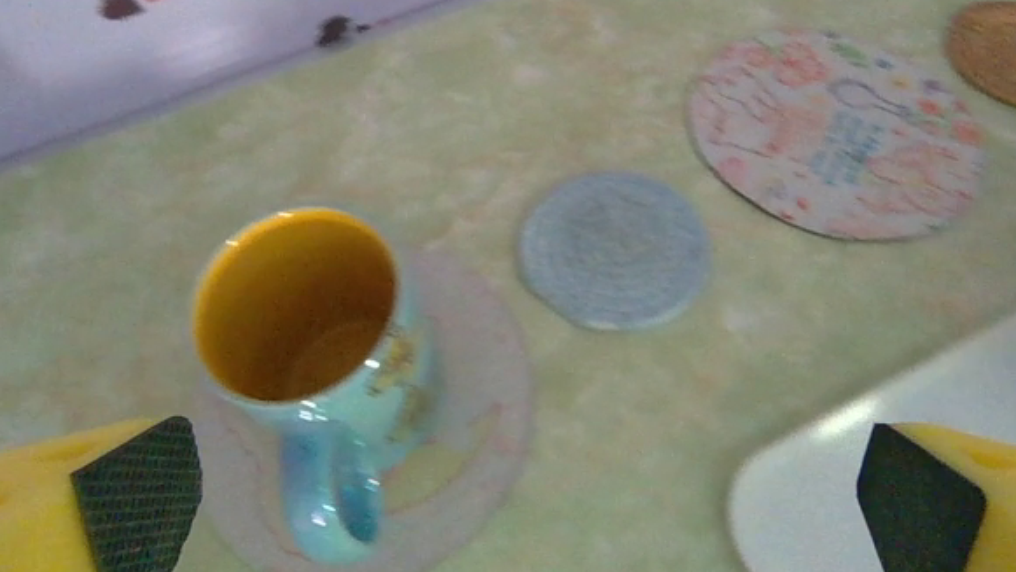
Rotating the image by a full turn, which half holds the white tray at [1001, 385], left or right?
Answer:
right
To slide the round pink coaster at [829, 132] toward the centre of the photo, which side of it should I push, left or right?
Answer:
right
